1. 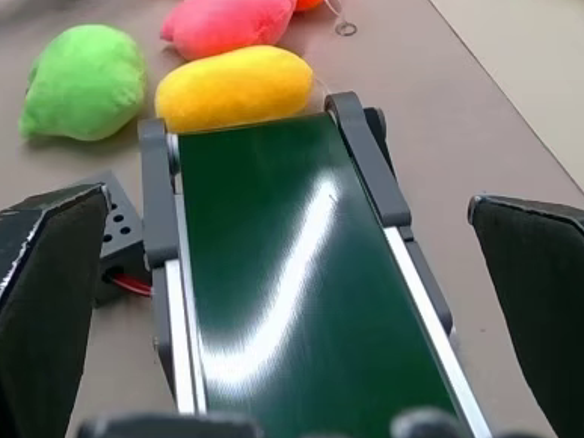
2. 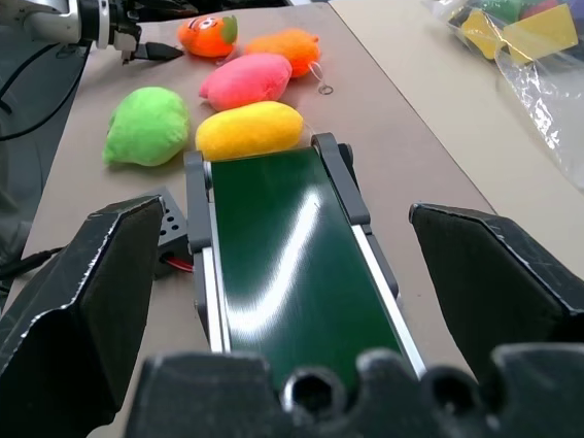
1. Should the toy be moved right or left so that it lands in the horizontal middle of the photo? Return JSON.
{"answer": "right"}
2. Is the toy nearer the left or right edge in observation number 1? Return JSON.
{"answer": "left"}
